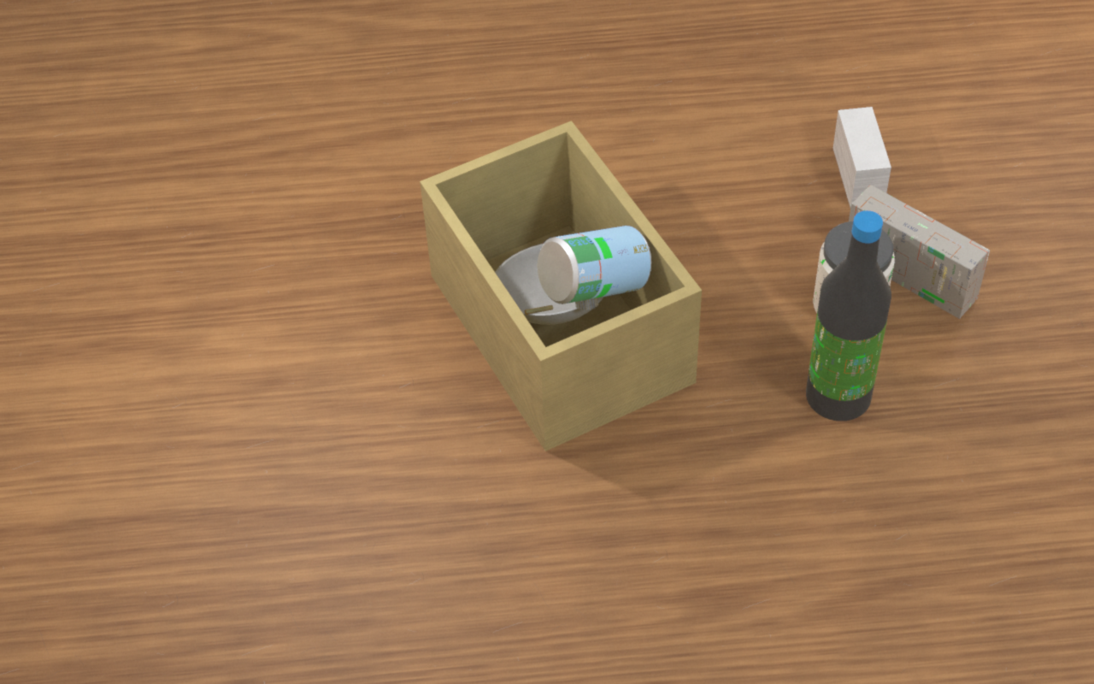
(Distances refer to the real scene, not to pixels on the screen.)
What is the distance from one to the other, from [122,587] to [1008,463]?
3.253 ft

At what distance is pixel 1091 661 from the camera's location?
72.52 inches

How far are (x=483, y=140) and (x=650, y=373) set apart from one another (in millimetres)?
481

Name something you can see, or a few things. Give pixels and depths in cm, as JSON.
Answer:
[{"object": "block", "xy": [860, 152], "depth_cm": 220.5}, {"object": "can", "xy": [594, 264], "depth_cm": 193.0}]

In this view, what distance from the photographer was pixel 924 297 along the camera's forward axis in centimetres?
214.3

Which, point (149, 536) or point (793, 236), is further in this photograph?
point (793, 236)

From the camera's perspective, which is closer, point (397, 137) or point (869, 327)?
point (869, 327)

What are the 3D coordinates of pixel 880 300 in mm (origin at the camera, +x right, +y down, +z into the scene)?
(356, -44, 1889)

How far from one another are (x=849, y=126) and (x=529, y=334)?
1.894 ft

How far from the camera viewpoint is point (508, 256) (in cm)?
220.2

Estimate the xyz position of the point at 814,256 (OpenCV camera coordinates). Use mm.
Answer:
(330, -105, 2192)

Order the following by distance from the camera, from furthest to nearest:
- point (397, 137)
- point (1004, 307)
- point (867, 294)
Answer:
point (397, 137)
point (1004, 307)
point (867, 294)

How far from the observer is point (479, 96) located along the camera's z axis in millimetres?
2383

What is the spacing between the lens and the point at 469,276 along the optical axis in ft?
6.632

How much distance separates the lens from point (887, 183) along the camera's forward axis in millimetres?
2210

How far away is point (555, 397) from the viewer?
6.412 feet

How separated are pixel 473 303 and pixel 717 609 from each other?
0.453m

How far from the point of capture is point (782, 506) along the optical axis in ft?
6.461
